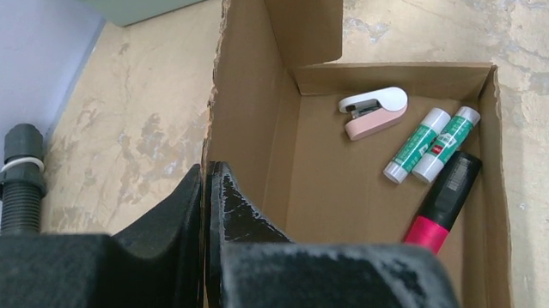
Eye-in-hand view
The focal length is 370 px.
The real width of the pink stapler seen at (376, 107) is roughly 39 mm.
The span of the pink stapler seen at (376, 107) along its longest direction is 55 mm.
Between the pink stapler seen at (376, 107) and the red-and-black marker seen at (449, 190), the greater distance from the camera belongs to the pink stapler.
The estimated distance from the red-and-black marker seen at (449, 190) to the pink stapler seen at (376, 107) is 101 mm.
